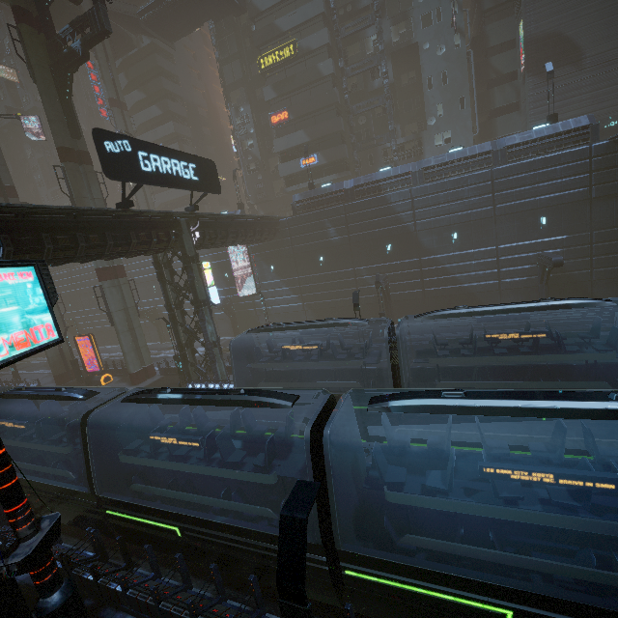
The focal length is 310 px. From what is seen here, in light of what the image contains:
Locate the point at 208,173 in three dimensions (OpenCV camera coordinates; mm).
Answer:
(-6072, -8164, 18594)

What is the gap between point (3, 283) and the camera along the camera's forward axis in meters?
4.70

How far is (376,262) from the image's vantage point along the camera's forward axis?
1144 inches

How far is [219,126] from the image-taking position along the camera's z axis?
5666 cm

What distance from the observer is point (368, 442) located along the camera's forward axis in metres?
14.8

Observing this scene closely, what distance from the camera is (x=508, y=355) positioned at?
435 inches

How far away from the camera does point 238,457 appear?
8383 mm

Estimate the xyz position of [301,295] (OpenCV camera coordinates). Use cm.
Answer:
(-77, -138, 3278)

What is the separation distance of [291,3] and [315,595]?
49.9 metres

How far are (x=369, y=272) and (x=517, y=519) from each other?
25.0 m

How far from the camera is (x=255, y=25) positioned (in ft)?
121

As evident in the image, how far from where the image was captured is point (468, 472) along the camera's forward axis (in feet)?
23.1

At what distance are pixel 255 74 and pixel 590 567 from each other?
5177 centimetres

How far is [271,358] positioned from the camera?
16.7m

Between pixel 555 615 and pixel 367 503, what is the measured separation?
4293mm

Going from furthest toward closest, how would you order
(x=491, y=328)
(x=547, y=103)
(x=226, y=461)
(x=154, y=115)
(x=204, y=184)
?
1. (x=154, y=115)
2. (x=547, y=103)
3. (x=491, y=328)
4. (x=204, y=184)
5. (x=226, y=461)

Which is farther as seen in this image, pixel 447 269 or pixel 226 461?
pixel 447 269

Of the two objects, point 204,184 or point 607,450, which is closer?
point 607,450

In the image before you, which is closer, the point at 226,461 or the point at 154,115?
the point at 226,461

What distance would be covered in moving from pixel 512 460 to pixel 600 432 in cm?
630

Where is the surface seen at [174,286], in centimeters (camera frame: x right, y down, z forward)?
(-917, -154, 2103)

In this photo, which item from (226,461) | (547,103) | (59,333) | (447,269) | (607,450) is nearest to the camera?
(59,333)

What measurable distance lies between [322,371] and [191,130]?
50.0 m
